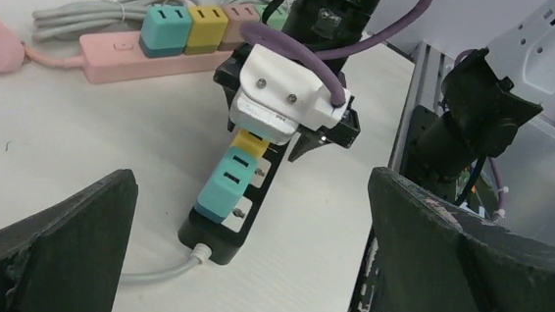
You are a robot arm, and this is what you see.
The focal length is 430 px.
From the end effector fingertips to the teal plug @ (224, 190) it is 153 millimeters.
